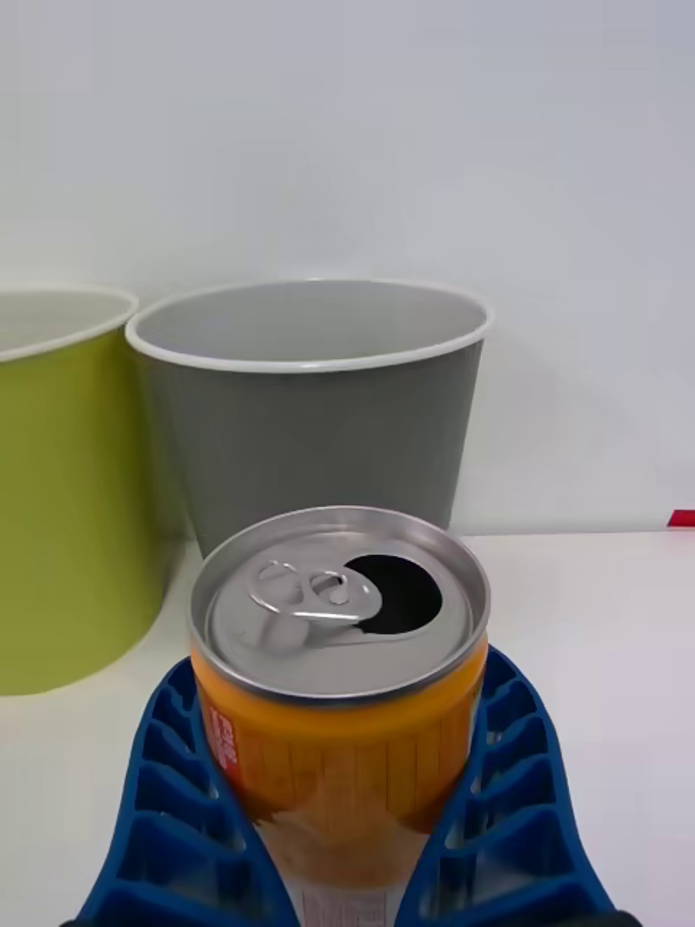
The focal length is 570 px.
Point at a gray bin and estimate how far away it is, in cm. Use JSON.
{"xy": [264, 400], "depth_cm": 25.5}
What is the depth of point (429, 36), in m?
0.354
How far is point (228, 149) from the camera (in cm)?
38.2
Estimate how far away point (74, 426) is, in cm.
31.1
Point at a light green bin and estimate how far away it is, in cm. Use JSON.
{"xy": [80, 552], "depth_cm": 34.6}
